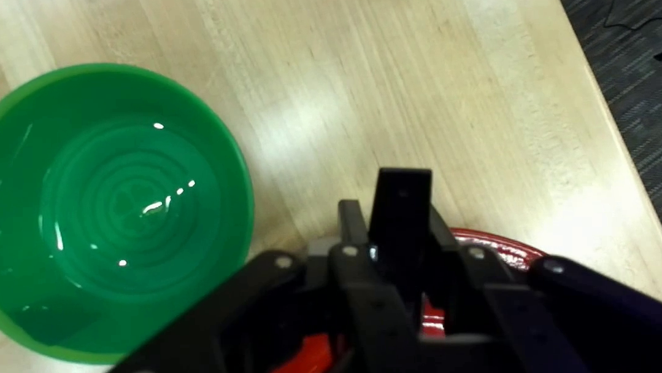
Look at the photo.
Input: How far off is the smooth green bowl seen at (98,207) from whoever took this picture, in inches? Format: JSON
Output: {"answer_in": 8.6}
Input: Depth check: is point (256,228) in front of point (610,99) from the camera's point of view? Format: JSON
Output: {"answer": true}
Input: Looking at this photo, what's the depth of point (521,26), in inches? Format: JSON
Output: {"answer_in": 10.0}
